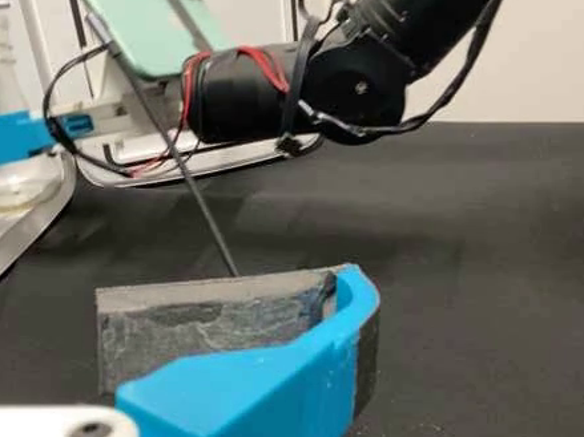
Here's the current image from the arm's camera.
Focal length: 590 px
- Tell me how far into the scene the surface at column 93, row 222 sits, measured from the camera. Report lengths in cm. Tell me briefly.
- Estimated at 54.4 cm.
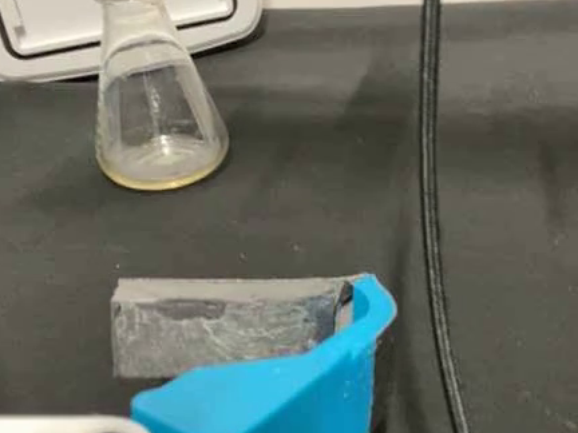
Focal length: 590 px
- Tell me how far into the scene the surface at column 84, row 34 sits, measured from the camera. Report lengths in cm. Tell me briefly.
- Estimated at 55.5 cm.
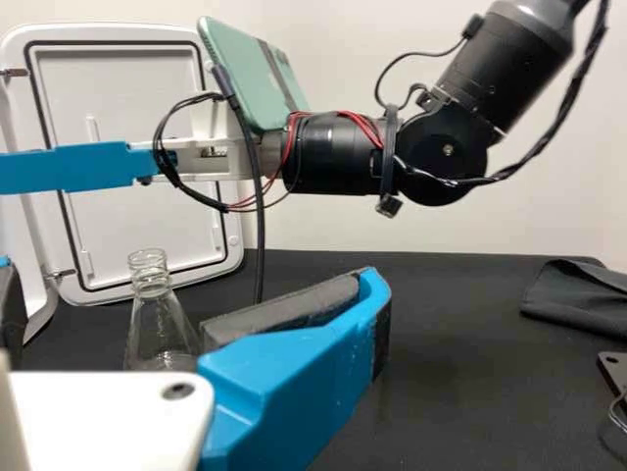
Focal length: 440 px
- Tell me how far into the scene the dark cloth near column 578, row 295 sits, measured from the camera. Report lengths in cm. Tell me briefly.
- Estimated at 56.1 cm.
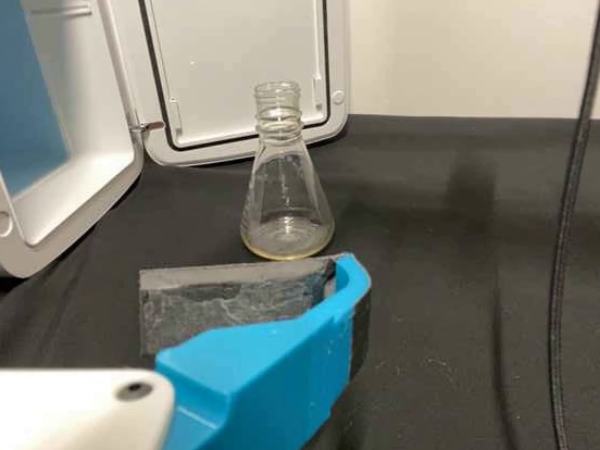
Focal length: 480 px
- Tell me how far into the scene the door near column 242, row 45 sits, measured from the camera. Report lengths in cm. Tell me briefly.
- Estimated at 58.3 cm.
